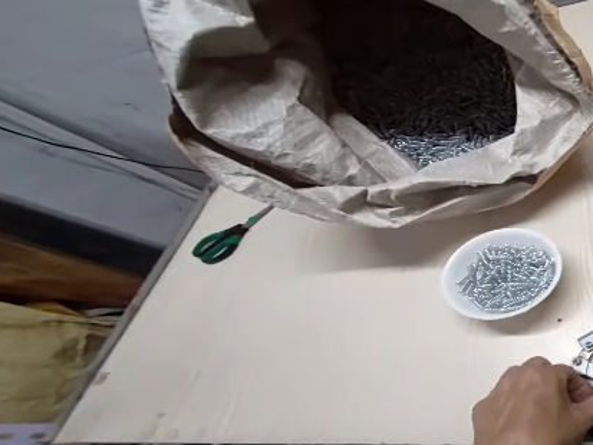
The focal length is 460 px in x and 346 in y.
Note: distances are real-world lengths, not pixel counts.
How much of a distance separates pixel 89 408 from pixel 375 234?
0.399m

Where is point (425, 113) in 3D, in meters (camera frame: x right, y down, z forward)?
(0.128, -0.171, 0.555)

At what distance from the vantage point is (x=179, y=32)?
41.6 centimetres

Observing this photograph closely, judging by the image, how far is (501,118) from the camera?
512mm

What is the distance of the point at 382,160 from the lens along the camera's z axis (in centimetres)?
52.1

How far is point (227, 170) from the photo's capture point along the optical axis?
473 mm

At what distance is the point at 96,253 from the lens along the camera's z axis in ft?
5.479

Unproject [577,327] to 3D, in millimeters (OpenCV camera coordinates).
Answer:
(206, 119, 339)

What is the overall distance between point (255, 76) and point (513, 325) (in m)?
0.363

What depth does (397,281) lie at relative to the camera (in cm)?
52.8

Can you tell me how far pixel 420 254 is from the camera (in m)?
0.531

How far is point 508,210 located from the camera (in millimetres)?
472

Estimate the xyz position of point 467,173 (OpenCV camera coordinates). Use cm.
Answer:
(13.3, -6.2, 41.6)

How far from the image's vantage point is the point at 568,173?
0.453m

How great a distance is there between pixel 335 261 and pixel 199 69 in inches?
11.21
